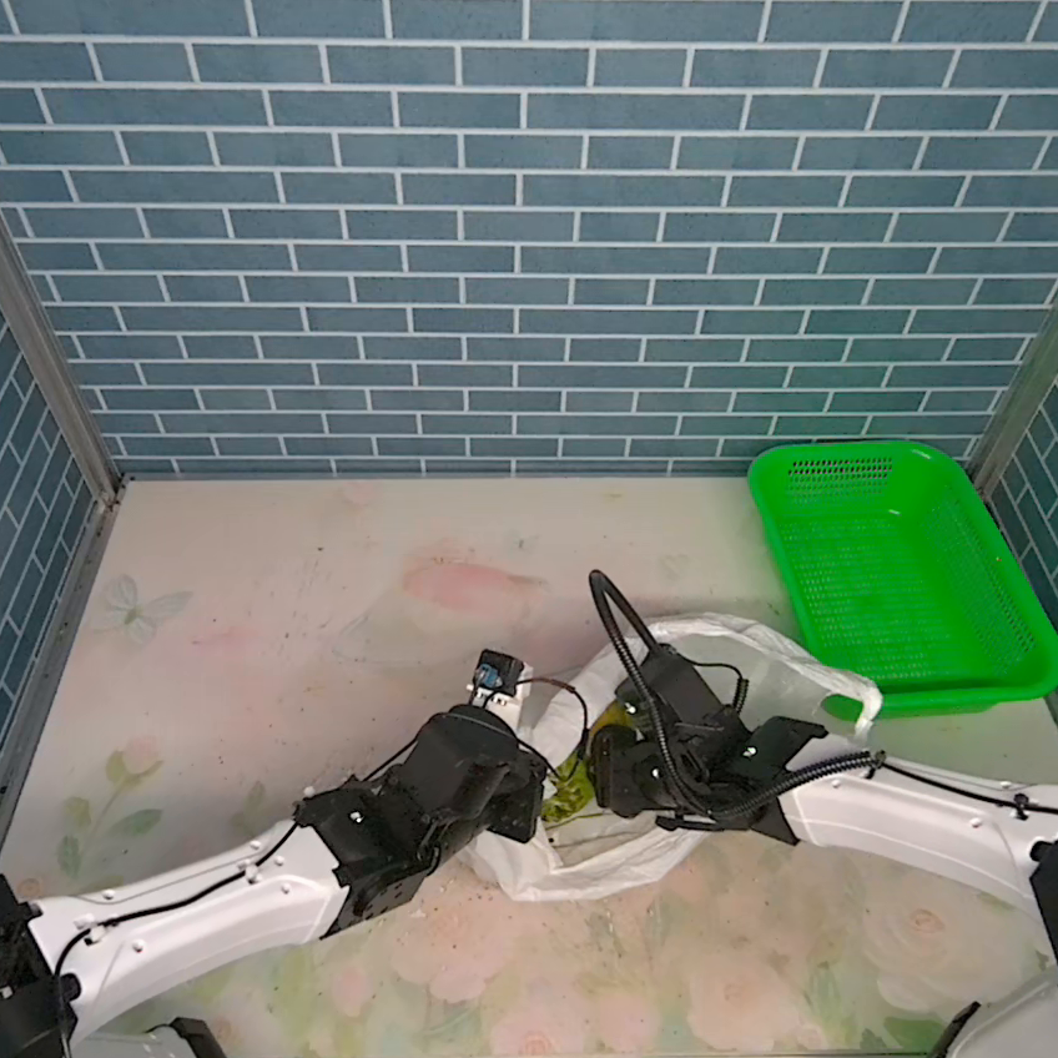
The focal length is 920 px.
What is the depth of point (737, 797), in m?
0.641
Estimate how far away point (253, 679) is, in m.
1.040
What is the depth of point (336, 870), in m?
0.570
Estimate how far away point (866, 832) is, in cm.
58.1
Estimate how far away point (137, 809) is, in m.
0.939
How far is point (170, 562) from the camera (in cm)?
115.4
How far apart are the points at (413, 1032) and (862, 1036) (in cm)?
39.4
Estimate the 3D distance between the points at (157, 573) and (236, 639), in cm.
15.1
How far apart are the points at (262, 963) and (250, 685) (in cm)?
30.5
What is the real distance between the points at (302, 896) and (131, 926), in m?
0.104
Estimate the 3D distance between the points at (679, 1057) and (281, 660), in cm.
58.2
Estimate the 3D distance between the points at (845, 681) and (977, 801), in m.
0.218
